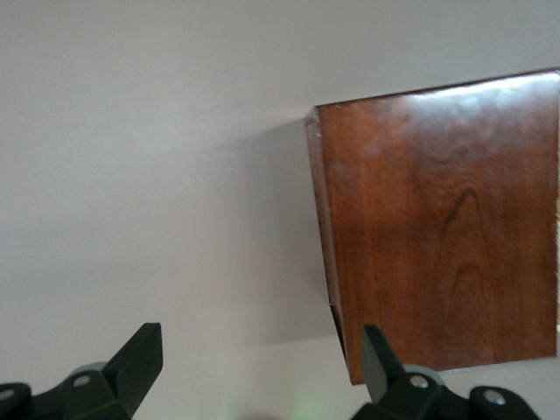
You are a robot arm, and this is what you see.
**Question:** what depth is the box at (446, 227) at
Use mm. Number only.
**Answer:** 382

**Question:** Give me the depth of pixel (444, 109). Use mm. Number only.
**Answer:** 356

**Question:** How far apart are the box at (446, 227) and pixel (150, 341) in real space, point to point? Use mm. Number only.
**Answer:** 345

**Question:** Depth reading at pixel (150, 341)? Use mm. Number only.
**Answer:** 137

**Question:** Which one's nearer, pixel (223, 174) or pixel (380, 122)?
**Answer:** pixel (380, 122)

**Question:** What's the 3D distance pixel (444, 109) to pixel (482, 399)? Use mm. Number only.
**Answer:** 329

